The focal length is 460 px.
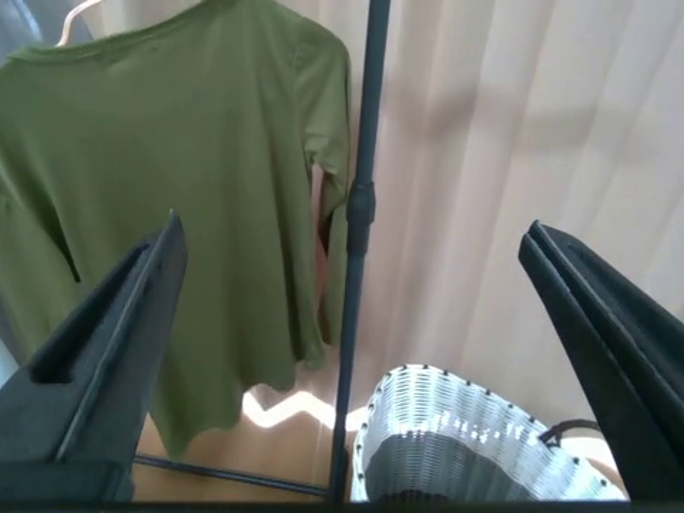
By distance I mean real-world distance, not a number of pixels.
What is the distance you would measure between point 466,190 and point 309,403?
648 mm

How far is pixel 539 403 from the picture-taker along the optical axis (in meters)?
1.209

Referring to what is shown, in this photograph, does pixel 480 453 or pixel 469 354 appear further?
pixel 469 354

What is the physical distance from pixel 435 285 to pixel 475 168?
0.901 feet

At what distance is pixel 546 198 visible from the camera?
878mm

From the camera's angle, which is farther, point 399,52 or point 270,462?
point 270,462

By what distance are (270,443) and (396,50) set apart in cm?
86.7

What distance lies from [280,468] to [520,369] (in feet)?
2.009

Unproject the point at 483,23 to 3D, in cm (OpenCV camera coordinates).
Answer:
(20.8, -34.2, 69.1)

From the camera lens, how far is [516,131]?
79.6 cm

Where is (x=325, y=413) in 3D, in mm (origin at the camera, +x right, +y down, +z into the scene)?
(-40, 388, 1144)

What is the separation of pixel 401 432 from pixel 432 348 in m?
0.295

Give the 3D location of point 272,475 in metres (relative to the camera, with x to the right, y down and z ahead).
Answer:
(-0.152, 0.481, 1.015)

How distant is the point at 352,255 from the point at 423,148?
23.3 cm

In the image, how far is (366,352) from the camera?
1.117 meters

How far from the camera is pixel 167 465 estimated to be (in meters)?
1.019

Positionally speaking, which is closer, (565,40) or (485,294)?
(565,40)

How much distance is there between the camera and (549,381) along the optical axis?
116.0 centimetres

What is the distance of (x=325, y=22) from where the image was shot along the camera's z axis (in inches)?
26.92

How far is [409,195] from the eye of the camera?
86.3cm

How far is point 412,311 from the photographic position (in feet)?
3.418
